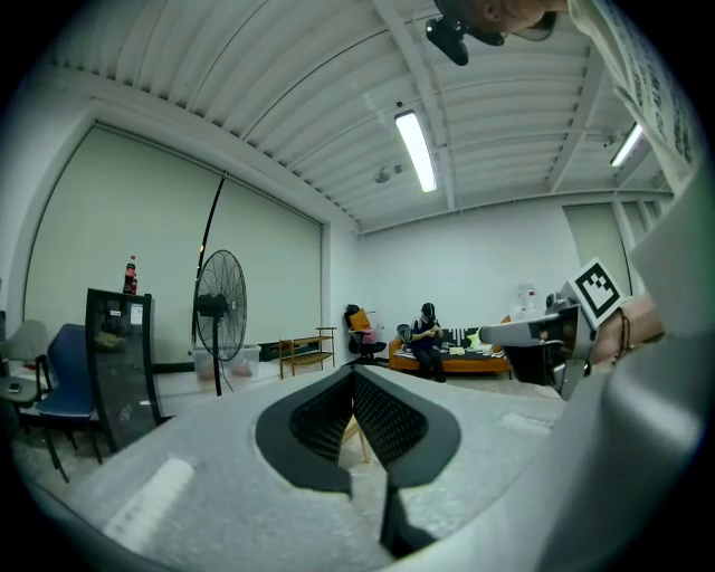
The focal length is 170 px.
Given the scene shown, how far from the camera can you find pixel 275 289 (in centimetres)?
202.9

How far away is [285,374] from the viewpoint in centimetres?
173.0

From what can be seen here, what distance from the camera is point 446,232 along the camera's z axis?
276.2 cm

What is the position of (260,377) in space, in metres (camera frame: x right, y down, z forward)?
(-0.966, 0.966, 1.511)

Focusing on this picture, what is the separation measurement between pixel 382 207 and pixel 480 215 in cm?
180.6

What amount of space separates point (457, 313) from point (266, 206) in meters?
3.285

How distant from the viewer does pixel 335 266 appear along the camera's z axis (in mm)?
2808

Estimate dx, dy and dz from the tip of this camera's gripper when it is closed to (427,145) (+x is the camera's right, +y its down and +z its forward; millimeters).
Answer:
(709, -1405, 1176)

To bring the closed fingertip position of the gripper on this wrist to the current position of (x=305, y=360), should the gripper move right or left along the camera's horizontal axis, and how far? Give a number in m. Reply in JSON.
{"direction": "left", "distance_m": 0.552}

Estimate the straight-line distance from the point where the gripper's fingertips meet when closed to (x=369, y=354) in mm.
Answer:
2860

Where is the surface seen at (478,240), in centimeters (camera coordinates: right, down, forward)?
(214.4, -75.7, 245.7)

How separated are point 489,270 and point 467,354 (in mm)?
1433

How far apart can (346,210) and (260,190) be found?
1623 mm

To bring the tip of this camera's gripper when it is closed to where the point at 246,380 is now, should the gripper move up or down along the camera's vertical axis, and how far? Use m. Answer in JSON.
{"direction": "down", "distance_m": 0.821}

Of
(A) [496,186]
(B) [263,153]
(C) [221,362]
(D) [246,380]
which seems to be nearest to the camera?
(C) [221,362]

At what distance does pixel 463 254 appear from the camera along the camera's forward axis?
8.427 feet

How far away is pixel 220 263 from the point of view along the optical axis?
1.024m

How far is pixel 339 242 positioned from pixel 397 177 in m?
1.443

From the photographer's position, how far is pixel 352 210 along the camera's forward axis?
309.4 cm

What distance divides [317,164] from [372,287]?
230.8 centimetres

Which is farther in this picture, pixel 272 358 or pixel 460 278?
pixel 460 278

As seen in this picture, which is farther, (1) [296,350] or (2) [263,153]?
(1) [296,350]

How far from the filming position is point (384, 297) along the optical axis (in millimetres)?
3146

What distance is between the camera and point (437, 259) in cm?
277.8

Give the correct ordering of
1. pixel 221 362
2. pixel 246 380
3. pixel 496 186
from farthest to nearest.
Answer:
pixel 496 186 > pixel 246 380 > pixel 221 362

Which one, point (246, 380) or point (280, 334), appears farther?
point (280, 334)

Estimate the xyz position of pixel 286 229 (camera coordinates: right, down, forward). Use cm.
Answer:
(-95.6, -79.4, 226.5)
